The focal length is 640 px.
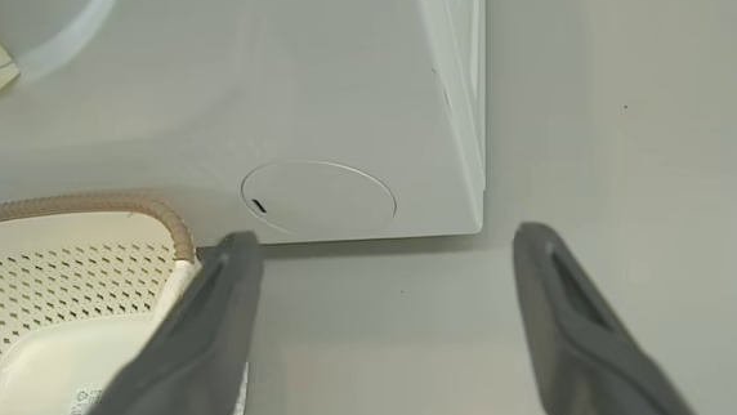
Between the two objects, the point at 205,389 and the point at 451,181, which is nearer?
the point at 205,389

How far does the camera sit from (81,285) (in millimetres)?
515

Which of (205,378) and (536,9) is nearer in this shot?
(205,378)

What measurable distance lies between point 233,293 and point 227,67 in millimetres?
263

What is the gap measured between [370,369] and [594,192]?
0.708 ft

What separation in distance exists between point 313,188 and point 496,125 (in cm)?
19.7

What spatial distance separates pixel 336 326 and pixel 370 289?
1.48 inches

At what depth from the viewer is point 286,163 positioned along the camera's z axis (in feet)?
1.328

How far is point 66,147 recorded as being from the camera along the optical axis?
0.418 meters

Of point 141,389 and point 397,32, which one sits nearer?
point 141,389

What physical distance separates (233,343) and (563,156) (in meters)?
0.463

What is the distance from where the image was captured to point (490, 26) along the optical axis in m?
0.610

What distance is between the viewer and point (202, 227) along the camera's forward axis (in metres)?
0.494

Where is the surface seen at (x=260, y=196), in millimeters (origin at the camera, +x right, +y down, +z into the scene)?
(-75, -9, 446)

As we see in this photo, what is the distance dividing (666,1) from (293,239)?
40.4cm

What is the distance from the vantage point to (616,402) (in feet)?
0.236

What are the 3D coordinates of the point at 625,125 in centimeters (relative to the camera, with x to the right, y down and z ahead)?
(21.1, -6.8, 51.2)

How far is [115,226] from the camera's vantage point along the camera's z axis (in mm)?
441

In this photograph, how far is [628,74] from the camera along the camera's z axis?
53.8 centimetres

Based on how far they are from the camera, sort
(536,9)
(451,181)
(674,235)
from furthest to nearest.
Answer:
(536,9), (674,235), (451,181)

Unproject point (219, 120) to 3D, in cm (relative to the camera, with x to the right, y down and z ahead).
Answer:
(-8.8, -5.2, 37.5)

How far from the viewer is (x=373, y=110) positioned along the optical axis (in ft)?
1.152

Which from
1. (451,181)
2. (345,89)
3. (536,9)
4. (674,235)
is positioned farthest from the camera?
(536,9)
